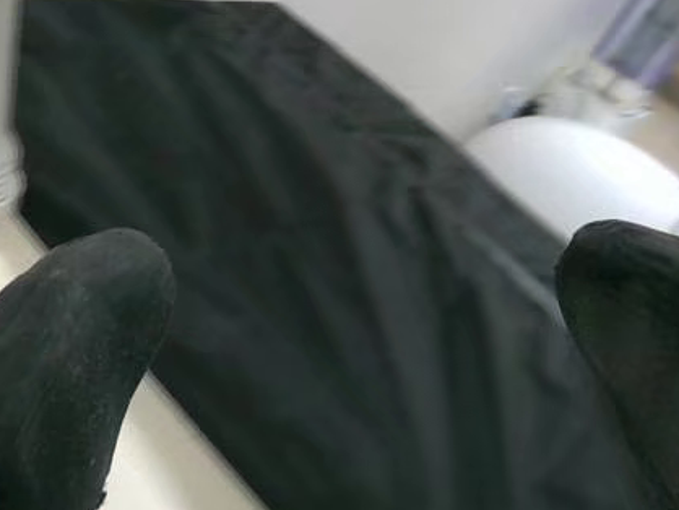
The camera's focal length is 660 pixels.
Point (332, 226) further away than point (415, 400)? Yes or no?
Yes.
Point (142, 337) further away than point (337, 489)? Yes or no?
No.
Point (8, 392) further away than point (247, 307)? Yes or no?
No.
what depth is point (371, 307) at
0.434 m.
